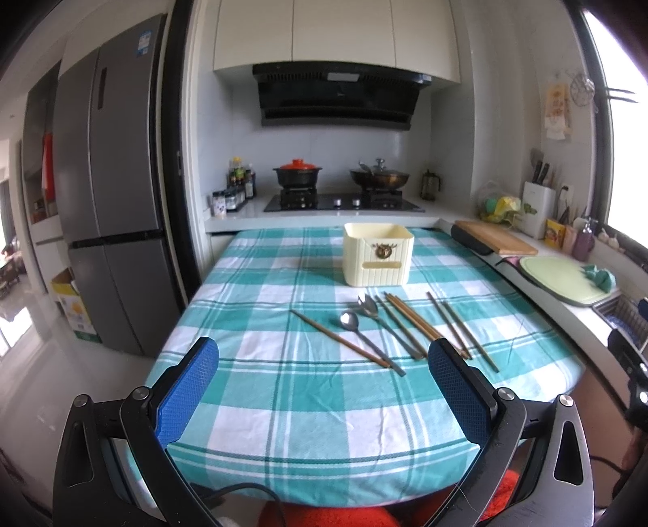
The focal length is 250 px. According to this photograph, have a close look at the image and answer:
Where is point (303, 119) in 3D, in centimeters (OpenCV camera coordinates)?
(-10.4, -83.3, 122.5)

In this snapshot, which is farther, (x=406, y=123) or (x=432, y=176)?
(x=432, y=176)

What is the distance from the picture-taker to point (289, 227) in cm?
99.5

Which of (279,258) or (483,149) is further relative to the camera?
(483,149)

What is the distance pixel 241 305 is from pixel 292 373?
227 millimetres

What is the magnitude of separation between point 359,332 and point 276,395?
0.648 feet

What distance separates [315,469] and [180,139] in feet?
3.355

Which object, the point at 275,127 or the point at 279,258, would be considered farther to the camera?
the point at 275,127

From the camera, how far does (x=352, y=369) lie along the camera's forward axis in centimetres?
37.0

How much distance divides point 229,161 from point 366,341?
4.249 feet

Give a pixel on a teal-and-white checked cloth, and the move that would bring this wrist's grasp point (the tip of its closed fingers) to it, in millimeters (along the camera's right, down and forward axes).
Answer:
(284,389), offset (-55, 141, 201)

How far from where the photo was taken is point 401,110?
3.835 ft

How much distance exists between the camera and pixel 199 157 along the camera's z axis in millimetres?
864

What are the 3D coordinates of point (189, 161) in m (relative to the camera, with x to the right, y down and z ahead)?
(-0.498, -0.404, 0.786)

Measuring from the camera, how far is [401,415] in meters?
0.284

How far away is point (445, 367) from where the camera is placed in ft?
0.293

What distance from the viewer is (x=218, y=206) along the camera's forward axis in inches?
38.91

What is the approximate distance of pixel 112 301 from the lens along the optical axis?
102.7cm
